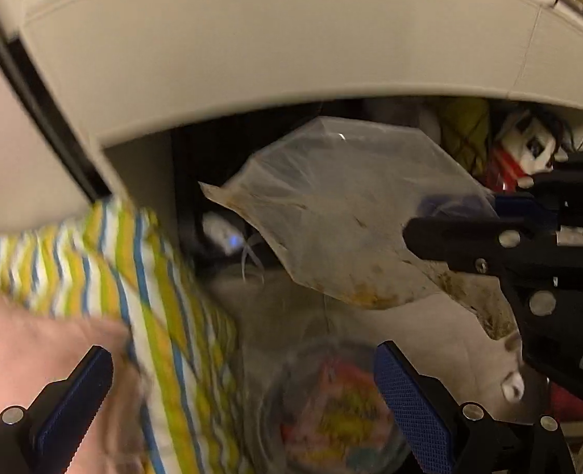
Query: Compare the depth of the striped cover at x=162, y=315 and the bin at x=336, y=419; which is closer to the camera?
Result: striped cover
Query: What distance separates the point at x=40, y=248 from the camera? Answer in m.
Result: 0.39
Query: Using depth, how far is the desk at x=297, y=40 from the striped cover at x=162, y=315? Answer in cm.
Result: 35
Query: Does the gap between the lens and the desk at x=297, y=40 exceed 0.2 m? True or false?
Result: True.
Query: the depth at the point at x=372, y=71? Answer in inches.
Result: 12
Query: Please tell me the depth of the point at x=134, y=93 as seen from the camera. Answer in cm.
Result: 26
